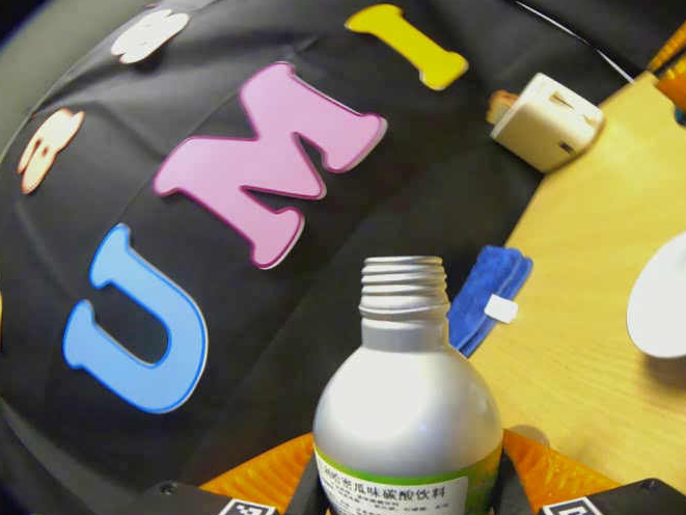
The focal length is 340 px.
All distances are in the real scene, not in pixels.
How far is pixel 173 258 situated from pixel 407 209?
0.408m

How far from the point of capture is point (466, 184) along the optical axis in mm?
585

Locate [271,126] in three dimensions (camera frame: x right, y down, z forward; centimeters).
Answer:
(-13.3, -25.6, 52.8)

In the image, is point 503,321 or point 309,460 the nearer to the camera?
point 309,460

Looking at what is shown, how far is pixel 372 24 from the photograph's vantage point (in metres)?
0.559

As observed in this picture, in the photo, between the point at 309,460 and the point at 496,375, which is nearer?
the point at 309,460

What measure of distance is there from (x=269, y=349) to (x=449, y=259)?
0.358 meters

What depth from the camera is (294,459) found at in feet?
0.335

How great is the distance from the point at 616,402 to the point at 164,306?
0.584 metres

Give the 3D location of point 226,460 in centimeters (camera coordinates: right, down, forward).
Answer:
(-24.3, 41.7, 48.7)

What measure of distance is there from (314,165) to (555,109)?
0.453 meters

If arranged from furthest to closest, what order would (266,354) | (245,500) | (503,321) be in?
(266,354) → (503,321) → (245,500)

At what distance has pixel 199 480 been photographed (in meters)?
0.473

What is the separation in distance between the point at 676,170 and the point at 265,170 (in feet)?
1.823

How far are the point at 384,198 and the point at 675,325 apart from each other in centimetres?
50.3

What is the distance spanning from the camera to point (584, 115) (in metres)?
0.451

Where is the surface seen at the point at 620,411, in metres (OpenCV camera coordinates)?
(0.146, 0.096, 0.113)

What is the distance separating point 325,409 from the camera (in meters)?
0.093

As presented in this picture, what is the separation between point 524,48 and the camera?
1.794ft

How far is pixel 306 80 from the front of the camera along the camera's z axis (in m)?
0.553

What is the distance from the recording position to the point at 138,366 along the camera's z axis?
18.79 inches

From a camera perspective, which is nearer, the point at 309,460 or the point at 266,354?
the point at 309,460

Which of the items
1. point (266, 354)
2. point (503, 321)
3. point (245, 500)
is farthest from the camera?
point (266, 354)
